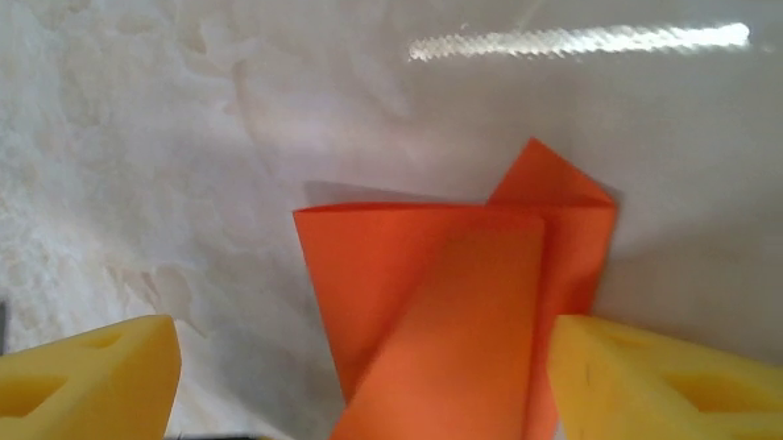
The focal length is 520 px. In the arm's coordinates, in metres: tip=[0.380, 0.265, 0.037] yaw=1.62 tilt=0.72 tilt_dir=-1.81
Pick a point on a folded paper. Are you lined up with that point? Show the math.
Folded paper: pixel (447, 297)
Spot straight below the gripper: (416, 300)
Gap right in the image: about 0.006 m
Gap up in the image: about 0.003 m
Image right, in the arm's axes = (cos(yaw), sin(yaw)) = (cos(1.62), sin(1.62)) = (-0.049, 0.999)
Image up, in the arm's axes = (-sin(yaw), cos(yaw)) = (-0.999, -0.049)
Move = gap right * image right + gap up * image up = 0.006 * (-0.049, 0.999) + 0.003 * (-0.999, -0.049) = (-0.003, 0.006) m
Goal = tip + move = (0.380, 0.265) + (-0.003, 0.006) = (0.377, 0.271) m
Length of the move = sqrt((-0.003)^2 + 0.006^2) = 0.007 m
Lined up (within 0.02 m)? 0.007 < 0.02, so yes
